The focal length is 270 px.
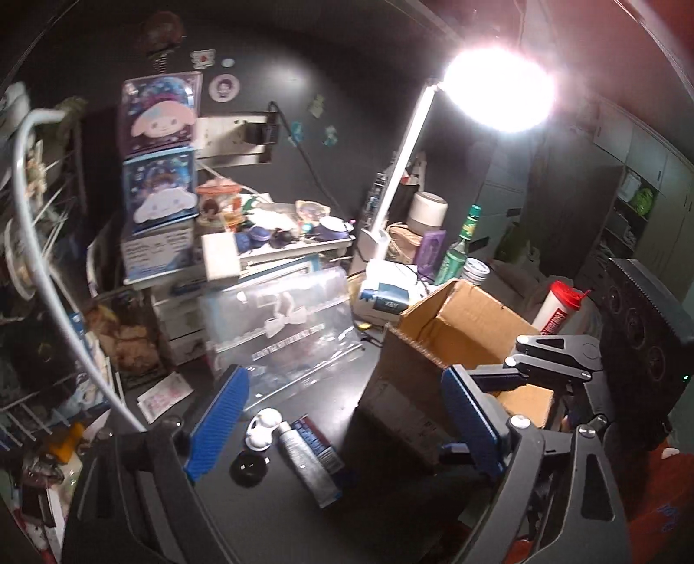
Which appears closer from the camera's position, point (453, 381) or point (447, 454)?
point (453, 381)

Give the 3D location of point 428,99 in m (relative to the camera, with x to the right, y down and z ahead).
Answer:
(0.136, -0.320, 0.337)

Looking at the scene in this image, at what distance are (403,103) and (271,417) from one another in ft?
2.299

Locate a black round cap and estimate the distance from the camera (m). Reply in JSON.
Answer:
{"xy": [248, 467], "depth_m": 0.243}

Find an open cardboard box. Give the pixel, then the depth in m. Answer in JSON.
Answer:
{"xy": [451, 330], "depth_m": 0.361}

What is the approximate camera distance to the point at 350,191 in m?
0.595

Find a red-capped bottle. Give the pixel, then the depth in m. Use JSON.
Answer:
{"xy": [558, 310], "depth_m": 0.430}

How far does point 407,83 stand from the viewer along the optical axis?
1.593 ft

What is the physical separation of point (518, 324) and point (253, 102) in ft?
1.768

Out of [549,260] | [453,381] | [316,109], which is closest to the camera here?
[453,381]

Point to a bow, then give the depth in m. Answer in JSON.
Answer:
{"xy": [275, 327], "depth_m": 0.345}

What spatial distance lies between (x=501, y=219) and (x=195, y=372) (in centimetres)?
147.3

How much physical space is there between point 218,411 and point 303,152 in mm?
497

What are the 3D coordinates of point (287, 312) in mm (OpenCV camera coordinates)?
(-79, 27, 356)

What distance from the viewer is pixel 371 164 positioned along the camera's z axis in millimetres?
587

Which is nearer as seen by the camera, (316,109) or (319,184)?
(316,109)

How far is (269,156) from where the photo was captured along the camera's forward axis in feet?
1.408

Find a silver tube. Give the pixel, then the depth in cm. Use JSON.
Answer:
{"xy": [308, 464], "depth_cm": 26.4}

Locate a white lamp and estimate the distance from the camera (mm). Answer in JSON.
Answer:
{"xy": [407, 146], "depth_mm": 396}

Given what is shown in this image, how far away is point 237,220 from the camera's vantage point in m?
0.335

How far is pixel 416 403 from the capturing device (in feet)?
0.851

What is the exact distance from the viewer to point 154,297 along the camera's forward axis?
0.266m

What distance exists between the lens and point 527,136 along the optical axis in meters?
1.219
